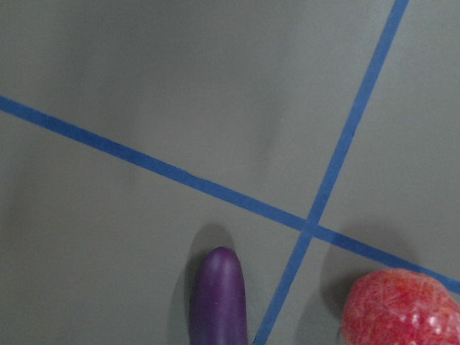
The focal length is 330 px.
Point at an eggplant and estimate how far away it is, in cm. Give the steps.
Pixel: (218, 302)
Edge pixels: (192, 296), (244, 296)
Apparent span = 244 - 192 = 52 px
True span: about 3.5 cm
Depth = focal length * true span / apparent span = 330 * 3.5 / 52 = 22.2 cm
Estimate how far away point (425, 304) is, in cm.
19.6
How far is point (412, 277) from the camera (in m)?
0.215
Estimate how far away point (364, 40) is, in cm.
23.3
